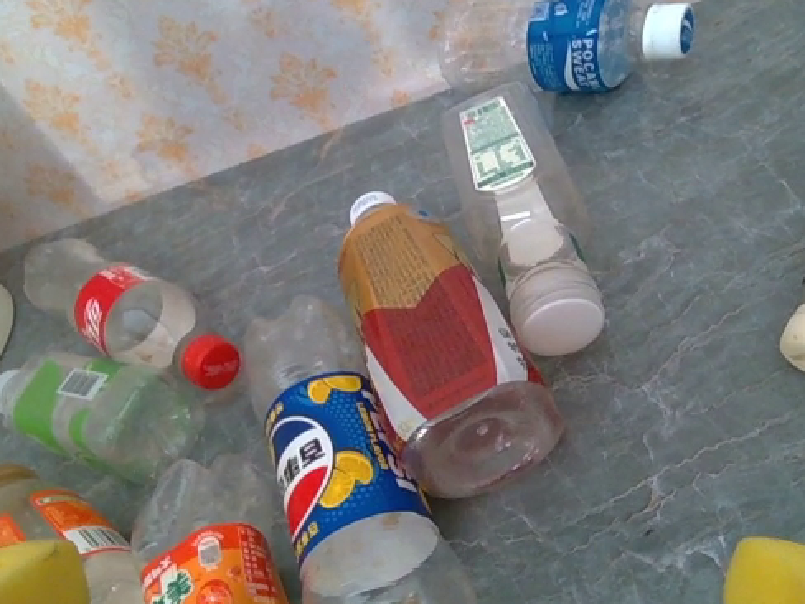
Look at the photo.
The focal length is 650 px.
Using screen coordinates where y increases downward, is the dy needed to move a cursor from the blue-label bottle at (338, 481) to the red-and-yellow bottle at (437, 342) negative or positive?
negative

Suppose you tipped the photo onto its side so its top edge faced right. Which of the blue-label bottle at (338, 481) or the red-and-yellow bottle at (437, 342) would sit nearer the left edge?
the blue-label bottle

